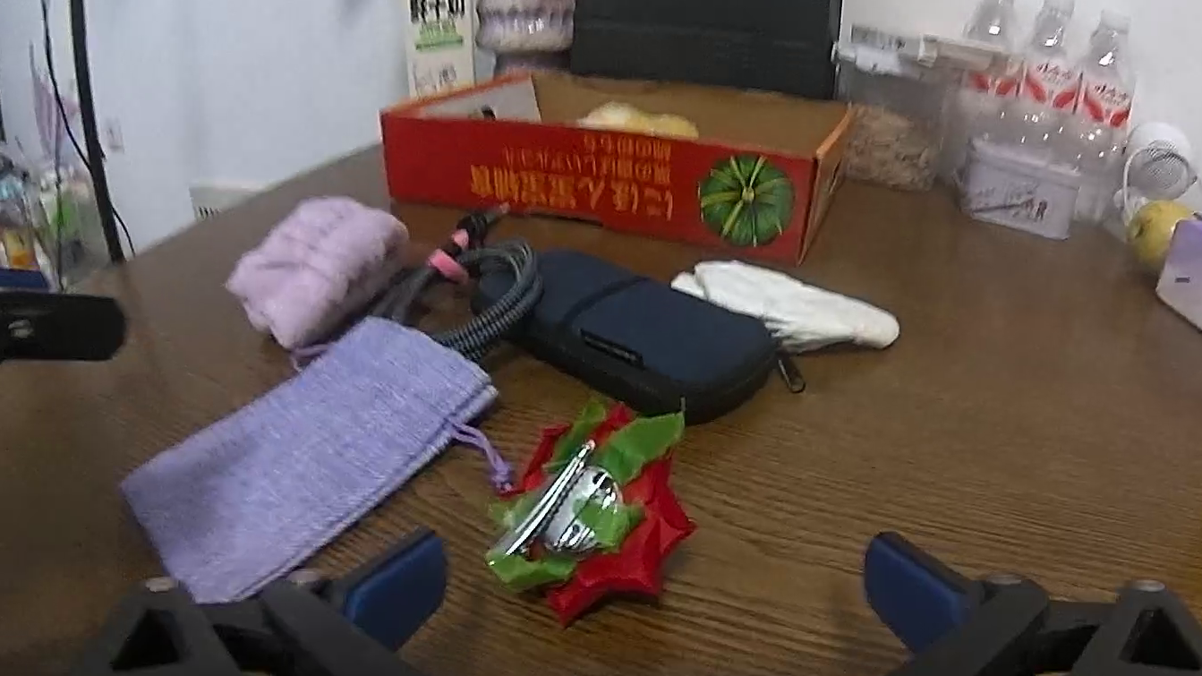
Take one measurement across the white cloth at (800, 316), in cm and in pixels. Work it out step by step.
Actual size ≈ 11.2 cm
Edge pixels: (679, 274), (885, 347)
Size in the image = √((885 − 679)² + (347 − 274)²) = 219 px
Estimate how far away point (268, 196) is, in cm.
51.1
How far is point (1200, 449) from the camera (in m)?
0.258
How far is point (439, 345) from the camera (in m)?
0.259
